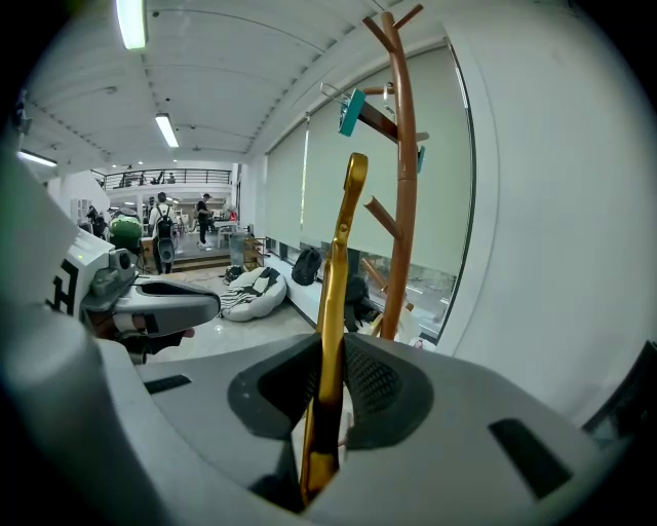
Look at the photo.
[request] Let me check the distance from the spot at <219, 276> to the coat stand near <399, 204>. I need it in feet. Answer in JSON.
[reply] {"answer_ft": 11.2}
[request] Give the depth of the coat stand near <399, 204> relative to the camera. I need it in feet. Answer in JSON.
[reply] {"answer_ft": 0.8}
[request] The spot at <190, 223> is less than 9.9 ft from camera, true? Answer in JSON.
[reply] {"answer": false}
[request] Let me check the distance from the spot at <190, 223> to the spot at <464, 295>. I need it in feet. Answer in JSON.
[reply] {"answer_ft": 21.4}
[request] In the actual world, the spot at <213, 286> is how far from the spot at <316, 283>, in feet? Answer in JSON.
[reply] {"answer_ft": 6.4}
